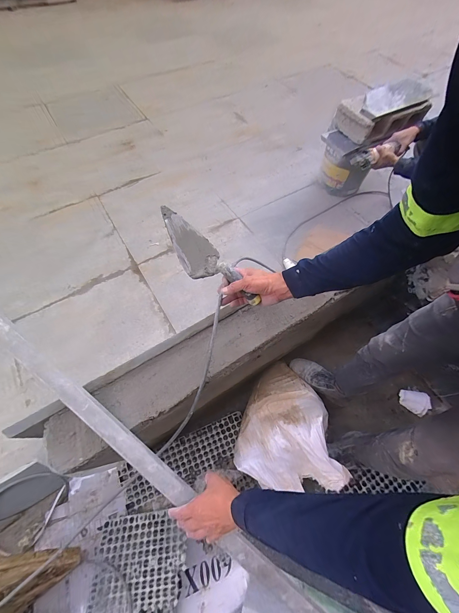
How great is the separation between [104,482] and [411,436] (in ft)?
3.45

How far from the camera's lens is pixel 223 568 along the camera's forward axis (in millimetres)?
832

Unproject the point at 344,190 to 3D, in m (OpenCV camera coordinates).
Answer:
(0.708, -0.710, 1.552)

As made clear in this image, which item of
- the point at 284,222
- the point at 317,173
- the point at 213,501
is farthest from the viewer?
the point at 317,173

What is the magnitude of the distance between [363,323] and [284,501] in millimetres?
1084

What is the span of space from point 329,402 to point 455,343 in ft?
2.14

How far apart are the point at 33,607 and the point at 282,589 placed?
0.86 metres

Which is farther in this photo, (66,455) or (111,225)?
(111,225)

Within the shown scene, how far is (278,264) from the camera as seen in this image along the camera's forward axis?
1.33m

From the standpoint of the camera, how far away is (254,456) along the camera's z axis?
85.8 cm

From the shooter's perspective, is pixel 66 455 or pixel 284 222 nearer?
pixel 66 455

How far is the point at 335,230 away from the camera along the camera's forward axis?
1.41 metres

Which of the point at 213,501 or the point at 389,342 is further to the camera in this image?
the point at 389,342

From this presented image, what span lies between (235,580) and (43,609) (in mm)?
632

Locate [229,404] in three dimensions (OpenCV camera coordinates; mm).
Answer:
(1, 430, 1111)

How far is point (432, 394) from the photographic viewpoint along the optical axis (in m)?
1.14

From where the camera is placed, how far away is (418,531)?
0.21 m

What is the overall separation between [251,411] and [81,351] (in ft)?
2.46

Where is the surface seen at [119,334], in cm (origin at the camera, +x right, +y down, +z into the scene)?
(-48.4, 12.1, 111.1)

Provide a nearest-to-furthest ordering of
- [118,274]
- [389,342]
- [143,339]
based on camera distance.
1. [389,342]
2. [143,339]
3. [118,274]

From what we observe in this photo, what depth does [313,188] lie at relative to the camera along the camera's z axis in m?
1.60

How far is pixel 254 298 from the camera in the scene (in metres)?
0.58

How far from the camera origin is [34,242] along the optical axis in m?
1.41
